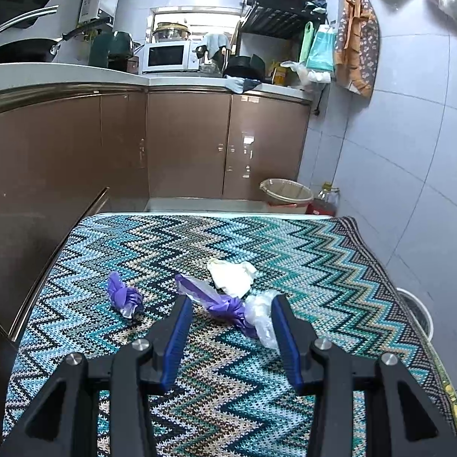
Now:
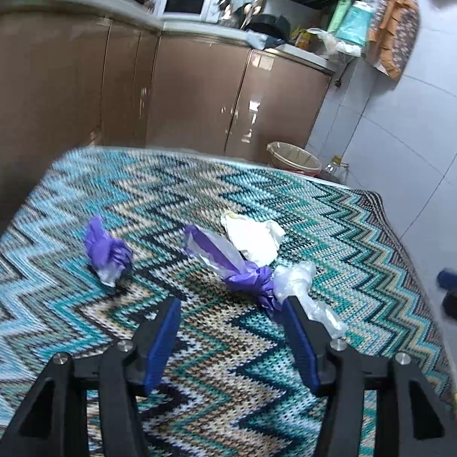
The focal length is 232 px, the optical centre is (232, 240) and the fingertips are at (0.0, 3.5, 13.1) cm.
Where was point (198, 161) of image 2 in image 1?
[189, 218]
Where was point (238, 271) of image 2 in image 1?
[216, 302]
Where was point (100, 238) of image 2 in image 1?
[119, 287]
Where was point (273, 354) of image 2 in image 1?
[247, 359]
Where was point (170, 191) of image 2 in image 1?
[167, 247]
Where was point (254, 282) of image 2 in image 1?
[227, 309]
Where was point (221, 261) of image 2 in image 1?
[203, 297]
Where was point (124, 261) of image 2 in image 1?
[137, 301]
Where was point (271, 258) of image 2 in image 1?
[245, 290]
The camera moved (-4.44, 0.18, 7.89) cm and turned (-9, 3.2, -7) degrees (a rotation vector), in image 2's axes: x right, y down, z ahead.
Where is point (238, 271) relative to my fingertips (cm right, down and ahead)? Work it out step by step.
Same point in image 1: (216, 302)
Lens distortion: small
With the camera's turn undone = (216, 302) rotated by (9, -3.2, 7) degrees = (198, 261)
Parallax in x = 198 - 238 = -40 px
Pixels from centre = 198 - 232 = -34 px
Depth = (focal length * move right - pixels from centre * move ahead) / parallax = (232 * (-4.44) - (-34) * 7.89) / (-40) = (-1030.08 - (-268.26)) / (-40) = -761.82 / (-40) = 19.0 cm
Right of the camera = (x - centre x) * depth / focal length = (238 - 232) * 19.0 / 232 = 0.5 cm
Down from the camera = (y - centre y) * depth / focal length = (271 - 240) * 19.0 / 232 = 2.5 cm
From the fingertips = (right, down, depth) - fingertips = (0.5, 2.5, 19.0) - (0.0, 3.5, 13.1) = (0.5, -1.0, 5.9) cm
If I closed now, would that point be between the fingertips? no
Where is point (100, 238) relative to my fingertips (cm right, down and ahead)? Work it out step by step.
Same point in image 1: (119, 287)
Lens distortion: too large to triangulate
Depth ≈ 17.1 cm
Right of the camera ≈ -10.9 cm
Down from the camera ≈ -0.1 cm
From the fingertips = (right, down, depth) - fingertips = (-10.9, -0.1, 17.1) - (0.0, 3.5, 13.1) = (-10.9, -3.6, 4.0) cm
If I closed now, would that point be between the fingertips? no
